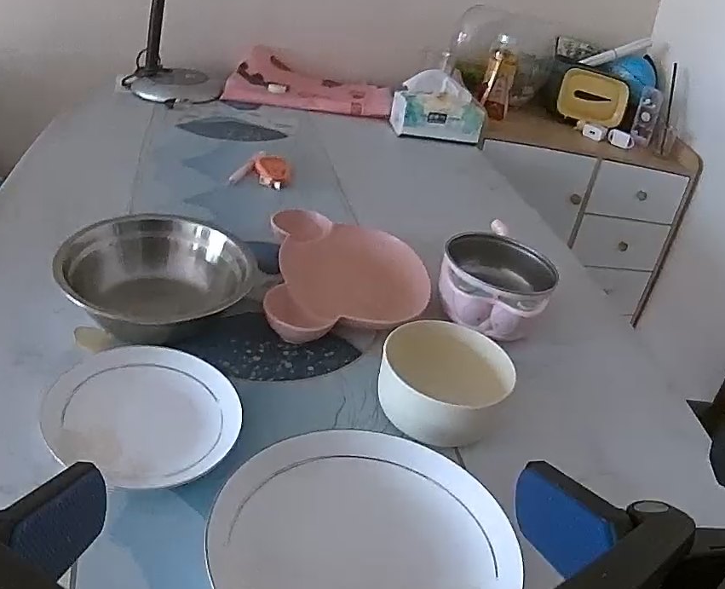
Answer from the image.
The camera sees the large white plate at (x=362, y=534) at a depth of 16 inches.
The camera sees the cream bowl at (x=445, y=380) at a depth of 22 inches.
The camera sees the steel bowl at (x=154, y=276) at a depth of 25 inches.
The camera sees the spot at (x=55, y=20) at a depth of 48 inches.
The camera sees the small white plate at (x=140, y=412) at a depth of 19 inches.
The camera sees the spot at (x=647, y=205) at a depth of 56 inches.
